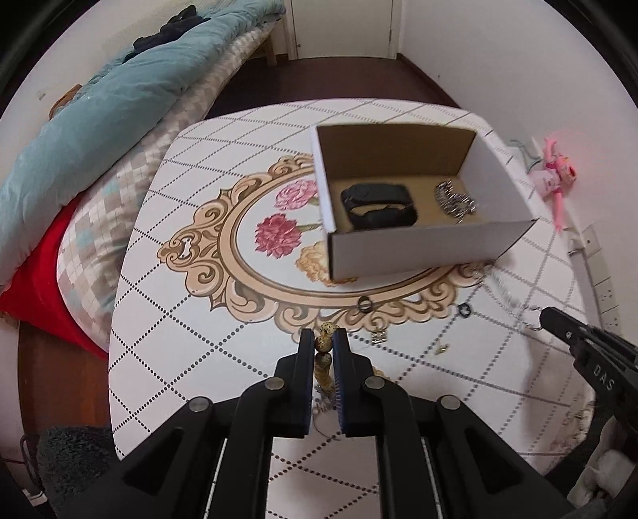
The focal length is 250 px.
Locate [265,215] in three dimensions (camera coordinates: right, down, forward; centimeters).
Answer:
(-5.2, -4.4, 23.7)

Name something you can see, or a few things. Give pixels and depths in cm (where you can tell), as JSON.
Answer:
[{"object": "patterned table", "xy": [191, 319], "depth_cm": 19.1}, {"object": "black ring", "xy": [364, 304]}, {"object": "open box", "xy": [423, 245], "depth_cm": 16.3}, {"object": "silver bracelet", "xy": [455, 199]}, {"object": "black band", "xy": [377, 205]}, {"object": "clasp", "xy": [378, 337], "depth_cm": 17.8}]

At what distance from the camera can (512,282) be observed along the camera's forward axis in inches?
7.48

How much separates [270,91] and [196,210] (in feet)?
4.672

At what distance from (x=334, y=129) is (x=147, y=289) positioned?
0.238 meters

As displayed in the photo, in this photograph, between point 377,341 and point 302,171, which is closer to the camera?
point 377,341

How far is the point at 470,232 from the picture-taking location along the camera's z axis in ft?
0.494

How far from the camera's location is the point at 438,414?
5.3cm

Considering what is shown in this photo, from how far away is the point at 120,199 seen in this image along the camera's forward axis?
27.1cm

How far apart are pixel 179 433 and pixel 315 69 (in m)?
1.985

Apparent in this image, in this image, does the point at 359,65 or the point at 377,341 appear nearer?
the point at 377,341

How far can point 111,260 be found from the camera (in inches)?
9.84

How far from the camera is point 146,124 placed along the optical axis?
0.310 m

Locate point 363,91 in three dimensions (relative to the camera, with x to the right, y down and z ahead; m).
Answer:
(0.261, -1.005, 1.202)

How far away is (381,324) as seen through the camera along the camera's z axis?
18.3cm

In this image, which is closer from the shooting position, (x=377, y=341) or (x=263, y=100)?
(x=377, y=341)

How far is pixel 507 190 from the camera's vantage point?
17.1cm

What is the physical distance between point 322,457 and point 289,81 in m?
1.791
